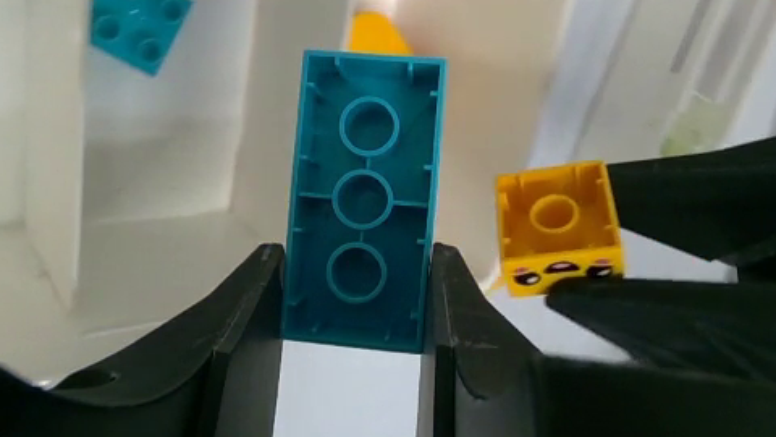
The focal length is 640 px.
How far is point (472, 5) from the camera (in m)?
0.279
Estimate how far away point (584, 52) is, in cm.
42.6
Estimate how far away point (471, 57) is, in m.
0.282
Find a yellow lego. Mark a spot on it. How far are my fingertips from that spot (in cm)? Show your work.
Where the fingertips would meet: at (336, 263), depth ≈ 14.9 cm
Yellow lego: at (558, 214), depth ≈ 17.4 cm
Ahead = object depth - fingertip depth = 17.4 - 14.9 = 2.5 cm
Right of the fingertips ≈ 6.0 cm
Down from the fingertips ≈ -1.0 cm
Distance = sqrt(ahead^2 + right^2 + down^2) = sqrt(2.5^2 + 6.0^2 + (-1.0)^2) = 6.6 cm
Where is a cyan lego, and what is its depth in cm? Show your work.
Position in the image: (364, 193)
Edge pixels: (351, 345), (375, 55)
Size in the image = sqrt((375 - 351)^2 + (345 - 55)^2) = 291 px
Physical size ≈ 6.3 cm
Distance from the camera = focal length * physical size / size in the image = 640 * 6.3 / 291 = 13.9 cm
